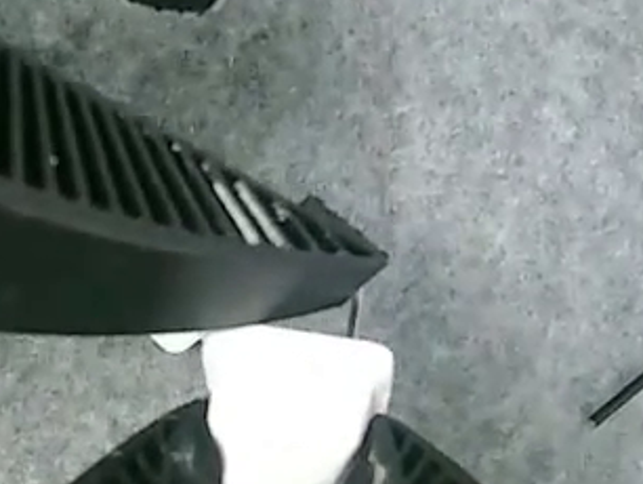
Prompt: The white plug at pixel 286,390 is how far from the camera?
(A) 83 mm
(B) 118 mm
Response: B

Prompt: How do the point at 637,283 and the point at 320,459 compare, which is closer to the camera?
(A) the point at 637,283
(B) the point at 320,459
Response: B

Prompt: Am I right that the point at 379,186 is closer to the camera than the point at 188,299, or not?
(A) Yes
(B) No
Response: B

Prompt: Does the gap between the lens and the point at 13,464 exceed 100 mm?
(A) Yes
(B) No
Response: A

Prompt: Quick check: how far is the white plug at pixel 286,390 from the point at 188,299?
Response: 23 mm.

